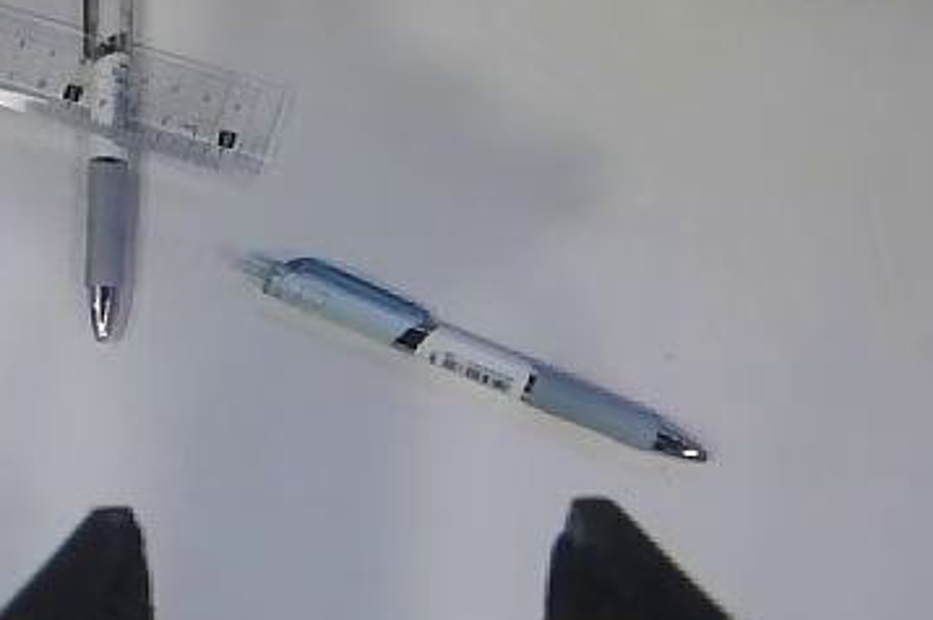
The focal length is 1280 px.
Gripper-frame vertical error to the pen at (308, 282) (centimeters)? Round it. down by 9 centimeters
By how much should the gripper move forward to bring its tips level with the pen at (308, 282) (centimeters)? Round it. 24 centimeters
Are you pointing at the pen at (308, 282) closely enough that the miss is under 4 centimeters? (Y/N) N
